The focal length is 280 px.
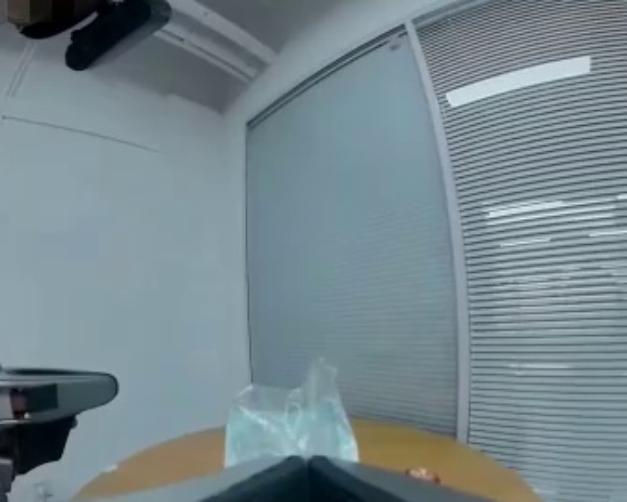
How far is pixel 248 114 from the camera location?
6.033ft

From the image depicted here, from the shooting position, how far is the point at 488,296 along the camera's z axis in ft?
2.570

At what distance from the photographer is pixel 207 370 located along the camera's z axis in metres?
1.431

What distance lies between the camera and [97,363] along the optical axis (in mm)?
1056

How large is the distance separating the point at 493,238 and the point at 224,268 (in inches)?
56.54

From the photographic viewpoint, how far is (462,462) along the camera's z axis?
523mm

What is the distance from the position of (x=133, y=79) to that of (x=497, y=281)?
2283 mm

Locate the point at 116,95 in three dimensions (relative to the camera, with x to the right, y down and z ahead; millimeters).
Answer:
(-1187, -1022, 1493)

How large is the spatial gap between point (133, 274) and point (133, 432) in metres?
0.813

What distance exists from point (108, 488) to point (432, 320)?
1035mm

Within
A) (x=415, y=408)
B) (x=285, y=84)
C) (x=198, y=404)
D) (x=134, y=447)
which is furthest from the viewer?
(x=285, y=84)

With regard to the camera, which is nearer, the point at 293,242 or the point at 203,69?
the point at 293,242

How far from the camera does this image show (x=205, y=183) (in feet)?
5.883

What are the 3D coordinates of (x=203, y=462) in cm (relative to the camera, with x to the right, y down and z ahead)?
(-29.1, 53.3, 56.1)

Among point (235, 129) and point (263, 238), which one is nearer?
point (263, 238)

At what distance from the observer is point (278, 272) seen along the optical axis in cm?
142.4

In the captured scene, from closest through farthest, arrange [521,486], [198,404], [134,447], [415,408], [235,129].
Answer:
[521,486]
[415,408]
[134,447]
[198,404]
[235,129]

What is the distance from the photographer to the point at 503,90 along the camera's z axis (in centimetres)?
85.3

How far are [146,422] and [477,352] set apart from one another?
1.516m

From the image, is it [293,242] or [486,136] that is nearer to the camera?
[486,136]

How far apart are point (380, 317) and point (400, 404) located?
1.101 ft

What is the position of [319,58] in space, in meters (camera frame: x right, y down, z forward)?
(0.033, -1.088, 1.499)

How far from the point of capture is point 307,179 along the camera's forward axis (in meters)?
1.396
